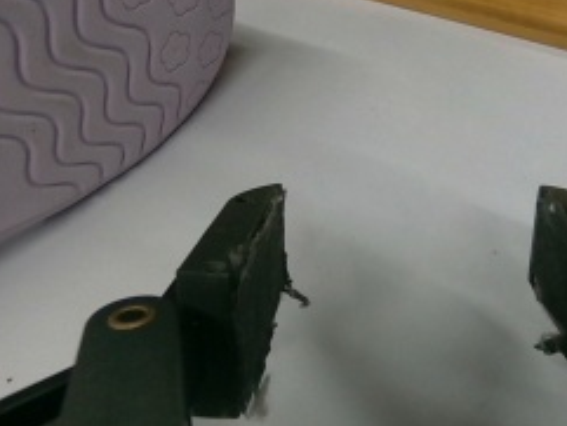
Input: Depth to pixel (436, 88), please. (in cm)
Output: about 15.5 cm
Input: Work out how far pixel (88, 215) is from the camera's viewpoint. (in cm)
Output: about 14.7 cm
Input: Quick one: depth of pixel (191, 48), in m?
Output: about 0.145 m
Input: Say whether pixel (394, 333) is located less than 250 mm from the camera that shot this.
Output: yes
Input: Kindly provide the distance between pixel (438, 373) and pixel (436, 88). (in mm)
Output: about 89 mm
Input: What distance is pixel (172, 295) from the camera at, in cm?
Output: about 7.3 cm
